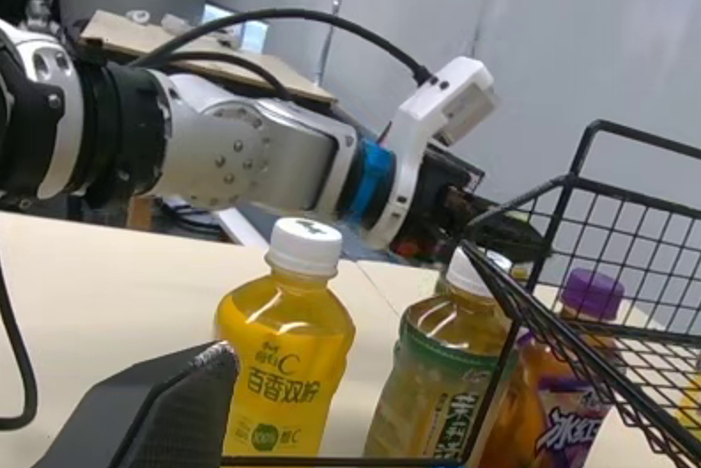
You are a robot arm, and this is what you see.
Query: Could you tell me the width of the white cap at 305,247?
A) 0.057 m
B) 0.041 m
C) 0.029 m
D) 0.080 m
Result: C) 0.029 m
